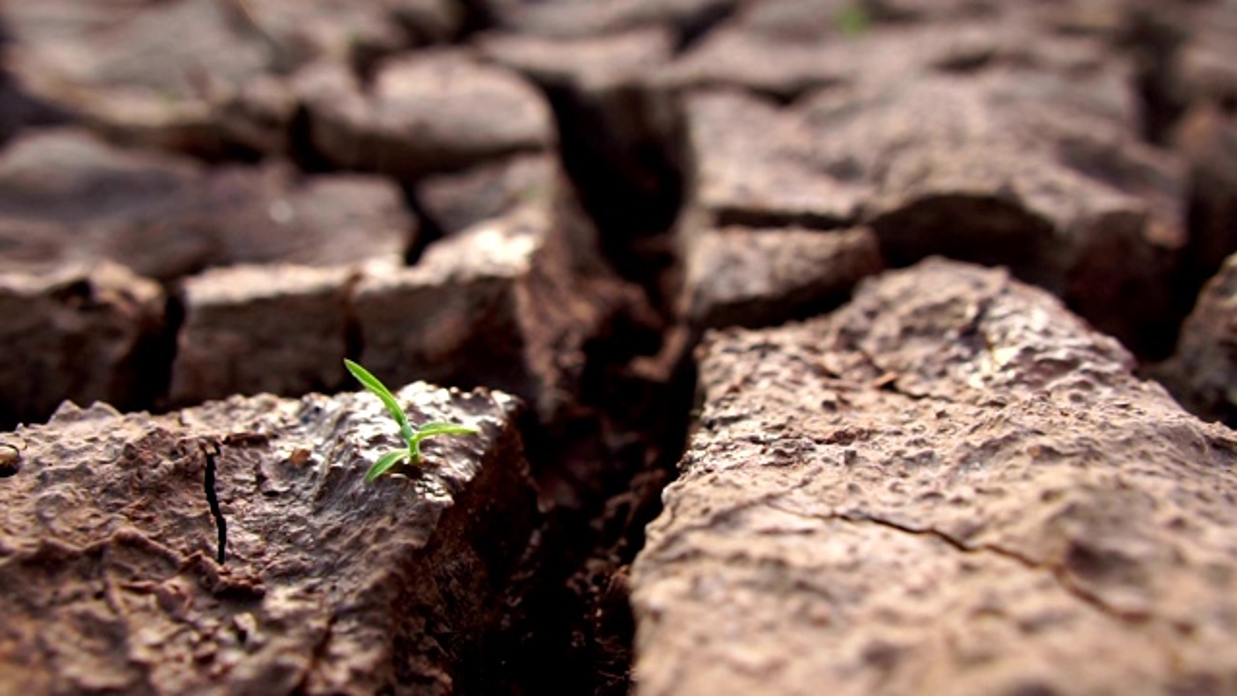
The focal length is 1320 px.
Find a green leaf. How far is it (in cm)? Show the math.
Pixel: (381, 395)
Opposite edges: (346, 358), (412, 435)
Apparent span = √((412 - 346)² + (435 - 358)²) = 101 px
True span ≈ 2.0 cm
Depth = focal length · true span / apparent span = 1320 · 2.0 / 101 = 26.1 cm
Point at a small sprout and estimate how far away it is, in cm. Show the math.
Pixel: (404, 426)
Opposite edges: (345, 360), (420, 461)
Apparent span = √((420 - 345)² + (461 - 360)²) = 126 px
True span ≈ 2.3 cm
Depth = focal length · true span / apparent span = 1320 · 2.3 / 126 = 24.1 cm
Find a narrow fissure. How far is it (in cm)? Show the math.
Pixel: (213, 499)
Opposite edges: (205, 443), (223, 563)
Apparent span = √((223 - 205)² + (563 - 443)²) = 121 px
True span ≈ 2.4 cm
Depth = focal length · true span / apparent span = 1320 · 2.4 / 121 = 26.2 cm
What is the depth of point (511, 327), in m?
0.310
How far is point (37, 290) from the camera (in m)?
0.315
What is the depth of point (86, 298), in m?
0.317
